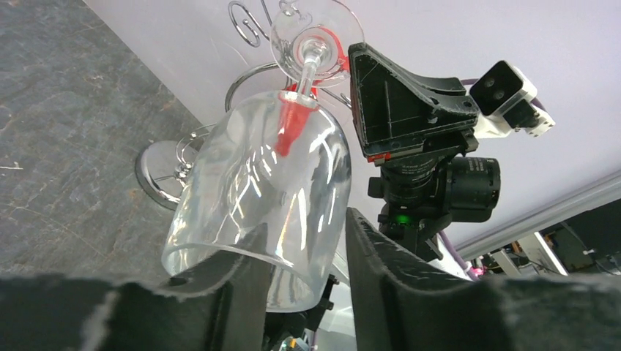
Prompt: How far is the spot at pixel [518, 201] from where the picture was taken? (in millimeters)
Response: Its depth is about 658 millimeters.

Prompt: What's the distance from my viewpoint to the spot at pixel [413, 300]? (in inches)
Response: 1.7 inches, roughly.

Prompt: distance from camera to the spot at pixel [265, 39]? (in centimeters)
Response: Close to 64.8 centimeters.

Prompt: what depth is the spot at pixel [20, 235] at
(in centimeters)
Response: The depth is 37.1 centimeters.

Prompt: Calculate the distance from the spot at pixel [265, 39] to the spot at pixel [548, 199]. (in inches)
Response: I get 26.2 inches.

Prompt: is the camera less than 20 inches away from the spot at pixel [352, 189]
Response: no

